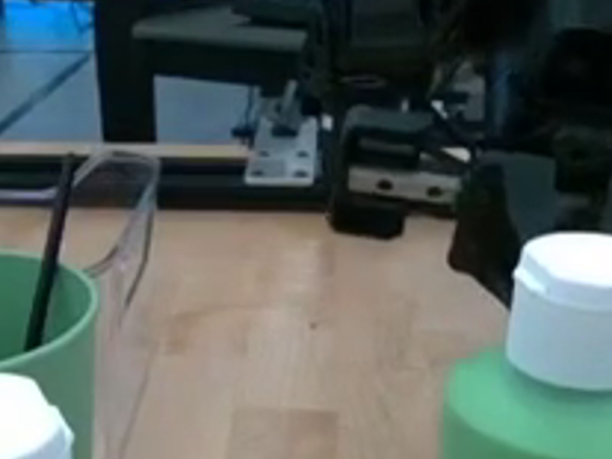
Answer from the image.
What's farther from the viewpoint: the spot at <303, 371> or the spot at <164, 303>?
Of the spot at <303, 371> and the spot at <164, 303>, the camera is farther from the spot at <164, 303>.
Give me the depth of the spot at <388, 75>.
The camera sees the spot at <388, 75> at a depth of 69.0 cm.
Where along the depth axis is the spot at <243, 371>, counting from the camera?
The z-distance from the camera to the spot at <243, 371> is 47.8 cm.
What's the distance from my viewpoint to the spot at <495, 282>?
The estimated depth of the spot at <495, 282> from the camera is 39.5 cm.
